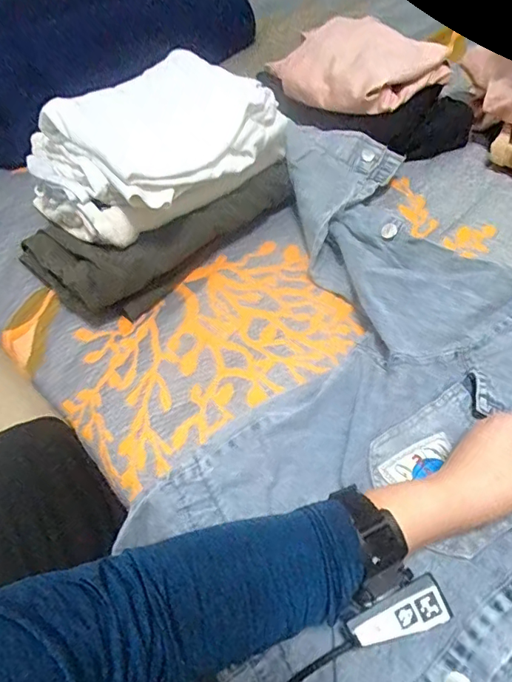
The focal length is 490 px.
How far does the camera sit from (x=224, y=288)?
20.37 inches

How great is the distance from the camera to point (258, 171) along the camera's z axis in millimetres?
557

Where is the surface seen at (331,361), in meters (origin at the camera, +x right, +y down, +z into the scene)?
(0.073, 0.020, 0.467)

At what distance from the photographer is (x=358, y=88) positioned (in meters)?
0.574

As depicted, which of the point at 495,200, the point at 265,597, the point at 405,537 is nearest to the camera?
the point at 265,597

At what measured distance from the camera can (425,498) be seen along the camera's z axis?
34.3 centimetres

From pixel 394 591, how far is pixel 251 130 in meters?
0.426

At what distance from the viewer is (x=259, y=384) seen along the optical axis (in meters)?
0.456

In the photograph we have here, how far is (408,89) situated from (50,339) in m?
0.515

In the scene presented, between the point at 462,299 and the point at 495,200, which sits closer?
the point at 462,299

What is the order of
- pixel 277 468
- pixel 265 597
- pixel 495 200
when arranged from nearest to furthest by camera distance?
pixel 265 597 < pixel 277 468 < pixel 495 200

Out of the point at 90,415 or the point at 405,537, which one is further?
the point at 90,415

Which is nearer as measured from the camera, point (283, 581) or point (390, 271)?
point (283, 581)

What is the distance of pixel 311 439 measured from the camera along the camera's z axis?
41.8 cm

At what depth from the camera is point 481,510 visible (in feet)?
1.130

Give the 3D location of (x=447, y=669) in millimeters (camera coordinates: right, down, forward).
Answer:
(125, 215, 319)

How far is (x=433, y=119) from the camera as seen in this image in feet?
2.054

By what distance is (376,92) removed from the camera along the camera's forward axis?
1.870ft

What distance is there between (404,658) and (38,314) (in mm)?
457

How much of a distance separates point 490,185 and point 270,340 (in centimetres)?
34.9

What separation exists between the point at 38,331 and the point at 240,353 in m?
0.218

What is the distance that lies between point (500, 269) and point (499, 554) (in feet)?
0.811

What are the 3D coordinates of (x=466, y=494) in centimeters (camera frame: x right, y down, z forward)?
(14.8, 10.8, 34.2)
